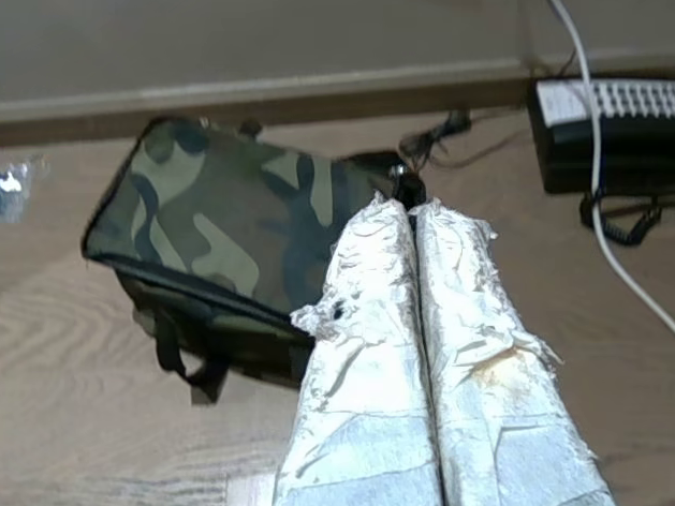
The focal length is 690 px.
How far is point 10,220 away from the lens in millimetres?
954

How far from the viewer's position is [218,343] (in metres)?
0.736

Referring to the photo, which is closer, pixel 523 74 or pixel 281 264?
pixel 281 264

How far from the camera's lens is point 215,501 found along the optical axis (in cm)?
71.2

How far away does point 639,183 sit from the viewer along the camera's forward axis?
2.733ft

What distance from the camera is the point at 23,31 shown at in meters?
0.871

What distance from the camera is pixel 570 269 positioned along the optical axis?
2.682 ft

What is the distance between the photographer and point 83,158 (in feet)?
3.293

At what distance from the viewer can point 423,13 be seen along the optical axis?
0.851 meters

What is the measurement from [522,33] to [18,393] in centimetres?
75.0

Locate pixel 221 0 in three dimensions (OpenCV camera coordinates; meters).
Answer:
(-0.138, -0.301, 0.836)

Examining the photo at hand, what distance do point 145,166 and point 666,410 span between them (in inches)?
24.09

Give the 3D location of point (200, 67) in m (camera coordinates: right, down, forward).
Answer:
(-0.181, -0.244, 0.922)

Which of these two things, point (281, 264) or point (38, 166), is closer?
point (281, 264)

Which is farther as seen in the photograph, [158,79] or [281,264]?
[158,79]

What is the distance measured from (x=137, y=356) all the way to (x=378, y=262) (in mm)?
772

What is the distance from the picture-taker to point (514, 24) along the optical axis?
864 mm

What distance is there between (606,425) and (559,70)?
46.9cm

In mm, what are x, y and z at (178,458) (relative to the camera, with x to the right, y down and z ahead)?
(-171, 221, 742)

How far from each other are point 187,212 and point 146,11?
0.962 ft

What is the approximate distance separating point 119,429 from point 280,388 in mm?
183
